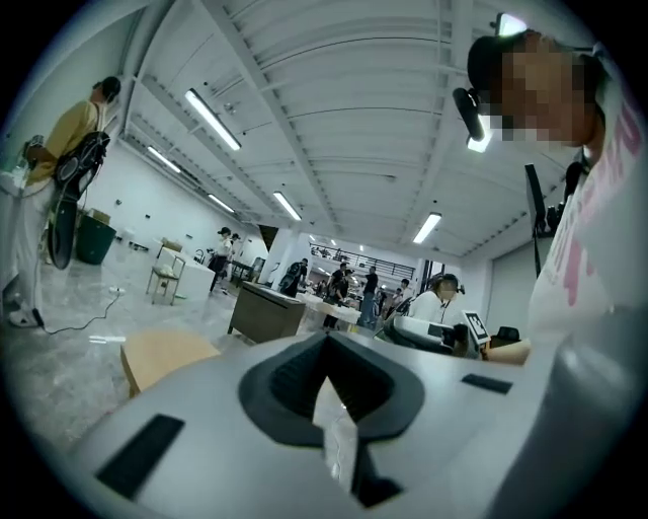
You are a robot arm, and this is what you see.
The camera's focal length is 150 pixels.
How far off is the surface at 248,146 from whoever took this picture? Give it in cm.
Approximately 211.5 cm.
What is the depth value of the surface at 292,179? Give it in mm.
Its depth is about 2806 mm.
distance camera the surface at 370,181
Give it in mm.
Around 2253 mm.
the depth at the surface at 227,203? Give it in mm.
It's 3984 mm away.
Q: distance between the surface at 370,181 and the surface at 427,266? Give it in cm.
338.0 cm or so.
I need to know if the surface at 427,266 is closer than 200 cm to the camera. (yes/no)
No
